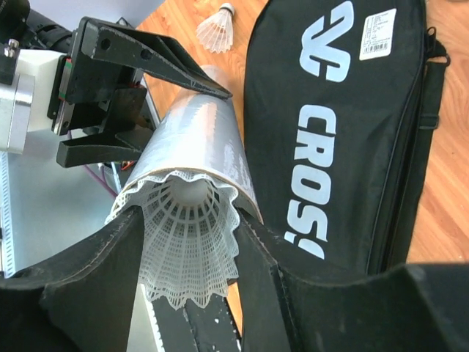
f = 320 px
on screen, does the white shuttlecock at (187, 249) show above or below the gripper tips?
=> In the image, the white shuttlecock at (187, 249) is below the gripper tips.
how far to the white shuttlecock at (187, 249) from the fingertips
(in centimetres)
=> 2 centimetres away.
